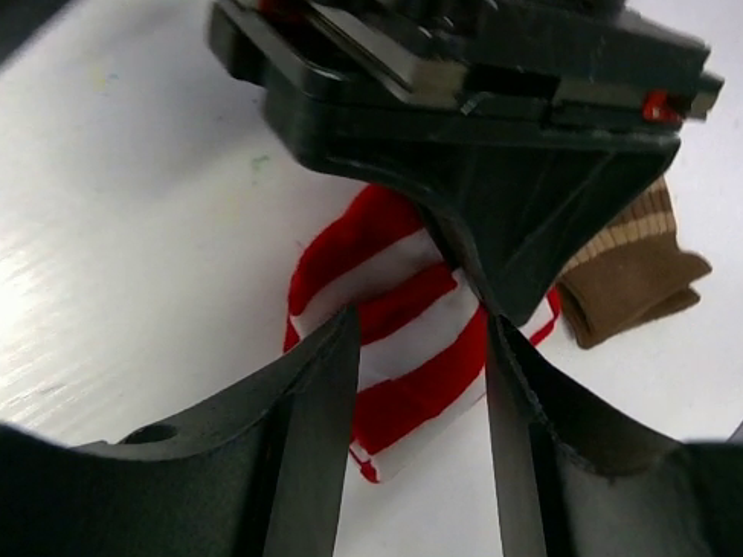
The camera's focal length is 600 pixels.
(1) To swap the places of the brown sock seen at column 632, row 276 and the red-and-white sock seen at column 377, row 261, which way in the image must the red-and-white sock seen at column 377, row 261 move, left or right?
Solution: Right
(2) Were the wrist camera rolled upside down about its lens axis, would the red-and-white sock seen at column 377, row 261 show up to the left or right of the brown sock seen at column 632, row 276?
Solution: Right
